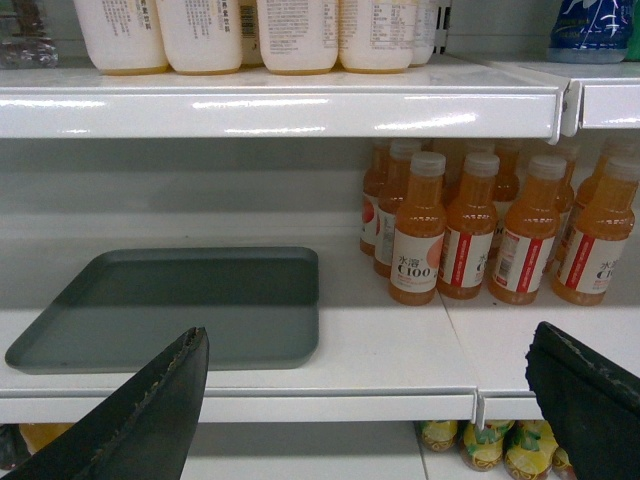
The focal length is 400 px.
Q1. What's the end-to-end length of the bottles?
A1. Tip to tip, the bottles measure about 19.5 cm.

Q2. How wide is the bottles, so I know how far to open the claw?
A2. For the bottles, the width is 6.1 cm.

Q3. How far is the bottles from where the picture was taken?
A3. The distance between the camera and the bottles comes out to 49.9 cm.

